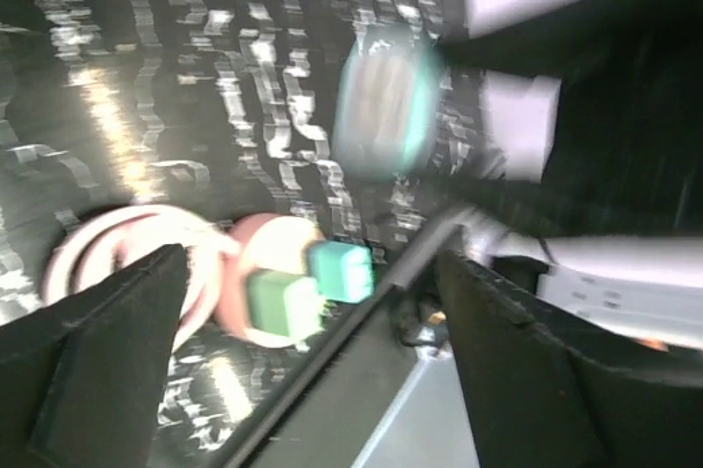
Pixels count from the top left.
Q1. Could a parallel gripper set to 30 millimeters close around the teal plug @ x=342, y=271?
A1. No

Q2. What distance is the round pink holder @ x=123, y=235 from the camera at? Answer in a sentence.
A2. The picture puts the round pink holder @ x=123, y=235 at a depth of 308 millimeters.

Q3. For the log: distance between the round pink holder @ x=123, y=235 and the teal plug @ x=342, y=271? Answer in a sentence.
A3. The straight-line distance between the round pink holder @ x=123, y=235 and the teal plug @ x=342, y=271 is 159 millimeters.

